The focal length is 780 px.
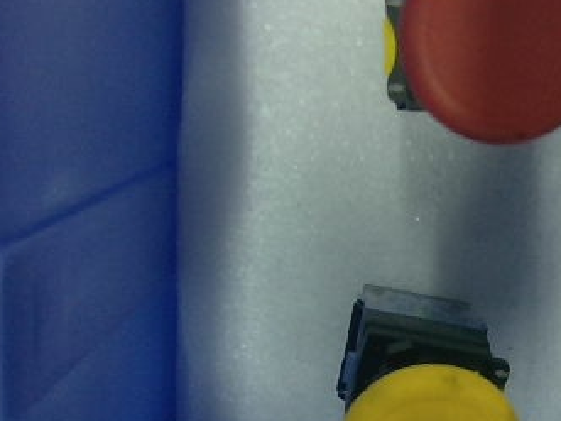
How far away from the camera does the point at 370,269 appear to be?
8.82 inches

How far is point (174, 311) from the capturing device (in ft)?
0.762

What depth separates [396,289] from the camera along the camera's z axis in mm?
223

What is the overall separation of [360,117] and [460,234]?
0.043 metres

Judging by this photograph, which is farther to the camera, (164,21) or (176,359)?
(176,359)

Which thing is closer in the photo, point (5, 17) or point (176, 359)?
point (5, 17)

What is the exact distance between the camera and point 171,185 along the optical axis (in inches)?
8.68

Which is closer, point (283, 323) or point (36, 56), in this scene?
point (36, 56)

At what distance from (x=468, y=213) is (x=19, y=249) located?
12.9cm

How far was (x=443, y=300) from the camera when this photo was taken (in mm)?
222

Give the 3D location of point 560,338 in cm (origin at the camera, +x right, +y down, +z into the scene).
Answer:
(8.3, 3.8, 22.3)

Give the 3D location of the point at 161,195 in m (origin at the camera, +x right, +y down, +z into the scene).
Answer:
(-0.031, -0.004, 0.212)

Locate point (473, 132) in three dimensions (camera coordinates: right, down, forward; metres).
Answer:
(0.035, -0.014, 0.141)

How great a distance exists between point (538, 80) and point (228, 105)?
0.103 meters

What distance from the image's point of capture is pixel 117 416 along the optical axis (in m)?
0.192

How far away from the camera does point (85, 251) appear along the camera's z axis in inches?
6.40

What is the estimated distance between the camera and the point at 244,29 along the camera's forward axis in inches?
8.58

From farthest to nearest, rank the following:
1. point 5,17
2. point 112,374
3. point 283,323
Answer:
1. point 283,323
2. point 112,374
3. point 5,17

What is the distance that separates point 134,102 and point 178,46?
1.39 inches

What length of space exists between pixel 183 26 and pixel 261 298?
0.077 meters

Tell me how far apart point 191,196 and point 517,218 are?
0.304 ft

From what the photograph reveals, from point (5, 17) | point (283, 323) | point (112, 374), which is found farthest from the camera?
point (283, 323)

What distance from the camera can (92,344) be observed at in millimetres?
169
